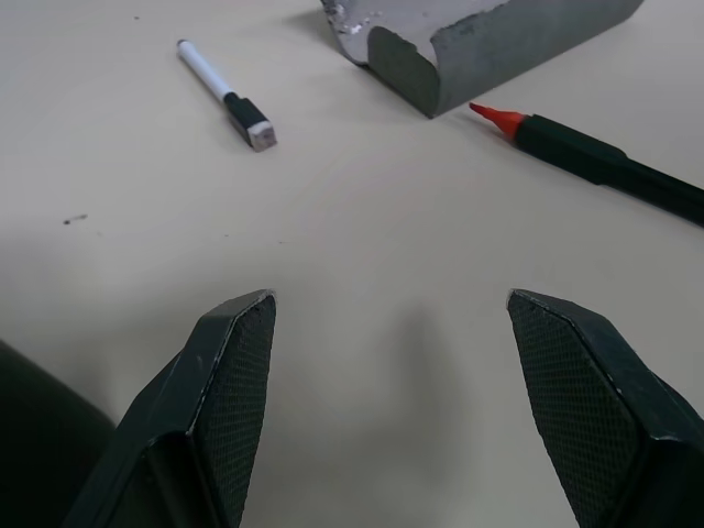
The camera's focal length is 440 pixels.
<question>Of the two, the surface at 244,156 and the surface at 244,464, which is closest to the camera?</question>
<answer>surface at 244,464</answer>
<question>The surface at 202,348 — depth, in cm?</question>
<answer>7.0</answer>
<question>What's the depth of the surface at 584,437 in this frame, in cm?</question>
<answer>7.0</answer>
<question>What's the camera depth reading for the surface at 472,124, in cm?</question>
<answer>21.1</answer>
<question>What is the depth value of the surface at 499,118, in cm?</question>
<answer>19.3</answer>
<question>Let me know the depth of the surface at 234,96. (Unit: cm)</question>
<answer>21.0</answer>
